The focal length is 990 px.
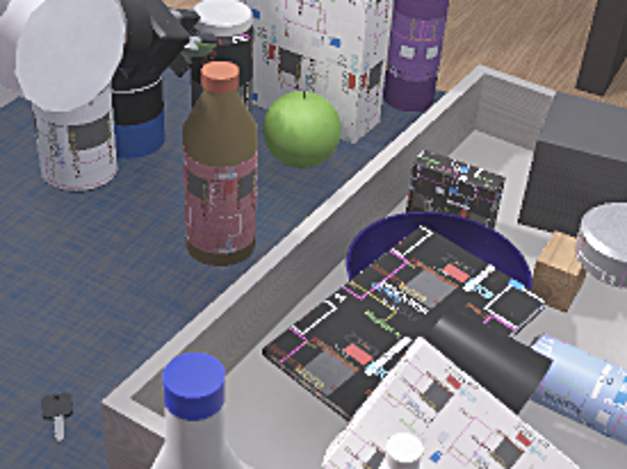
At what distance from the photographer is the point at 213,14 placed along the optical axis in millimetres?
978

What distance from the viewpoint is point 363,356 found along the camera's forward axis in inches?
29.31

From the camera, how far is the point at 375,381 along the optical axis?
0.73 metres

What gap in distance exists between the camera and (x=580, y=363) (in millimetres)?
755

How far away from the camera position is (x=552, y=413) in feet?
2.57

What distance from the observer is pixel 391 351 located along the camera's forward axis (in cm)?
74.7

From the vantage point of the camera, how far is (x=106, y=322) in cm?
84.1
